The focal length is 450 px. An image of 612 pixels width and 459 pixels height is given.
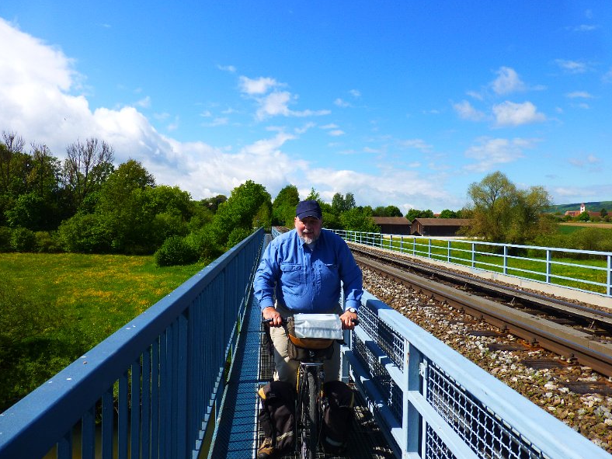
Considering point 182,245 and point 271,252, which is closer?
point 271,252

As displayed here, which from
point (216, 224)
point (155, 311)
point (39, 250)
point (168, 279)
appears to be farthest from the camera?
point (39, 250)

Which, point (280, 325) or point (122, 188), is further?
point (122, 188)

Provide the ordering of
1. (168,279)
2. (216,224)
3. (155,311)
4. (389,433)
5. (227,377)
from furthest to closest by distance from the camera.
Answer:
(216,224) → (168,279) → (227,377) → (389,433) → (155,311)

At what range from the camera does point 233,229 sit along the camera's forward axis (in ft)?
163

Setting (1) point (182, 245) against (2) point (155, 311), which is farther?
(1) point (182, 245)

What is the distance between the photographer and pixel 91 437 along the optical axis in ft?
4.12

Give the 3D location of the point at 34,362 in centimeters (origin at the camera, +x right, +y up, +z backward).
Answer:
(-1086, -532, -1812)

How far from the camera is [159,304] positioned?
85.8 inches

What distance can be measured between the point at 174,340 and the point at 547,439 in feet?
5.76

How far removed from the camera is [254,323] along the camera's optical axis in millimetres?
7096

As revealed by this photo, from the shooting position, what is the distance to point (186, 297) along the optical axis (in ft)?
8.39

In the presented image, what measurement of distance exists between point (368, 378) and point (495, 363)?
3976 millimetres

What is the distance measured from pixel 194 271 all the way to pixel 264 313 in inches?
1857

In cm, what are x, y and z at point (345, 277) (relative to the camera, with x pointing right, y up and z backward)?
(33, -40, -373)

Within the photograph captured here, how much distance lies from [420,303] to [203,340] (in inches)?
365

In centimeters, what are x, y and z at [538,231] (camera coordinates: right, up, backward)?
(2846, -30, -5526)

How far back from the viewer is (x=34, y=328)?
21510 mm

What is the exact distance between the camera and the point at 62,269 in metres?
55.3

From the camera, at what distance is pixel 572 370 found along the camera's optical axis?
21.2 feet

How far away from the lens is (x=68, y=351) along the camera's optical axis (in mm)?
19787

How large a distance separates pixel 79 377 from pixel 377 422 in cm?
310

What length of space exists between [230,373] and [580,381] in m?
4.62
